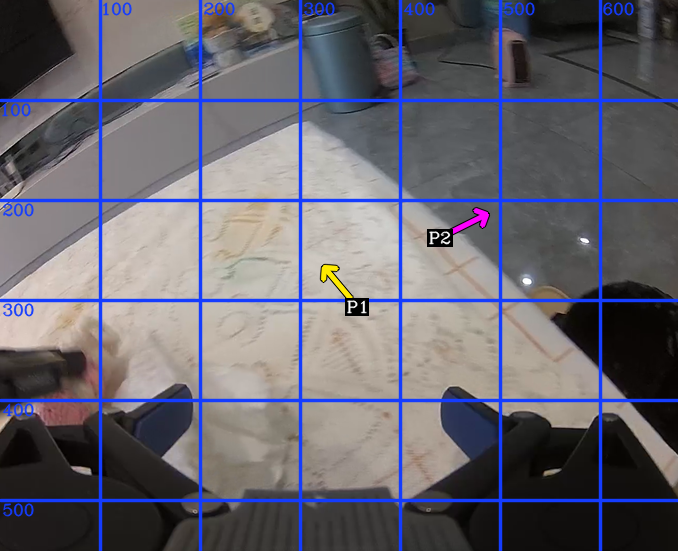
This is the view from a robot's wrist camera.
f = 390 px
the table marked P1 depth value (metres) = 0.30
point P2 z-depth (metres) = 0.90
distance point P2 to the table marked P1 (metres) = 0.72
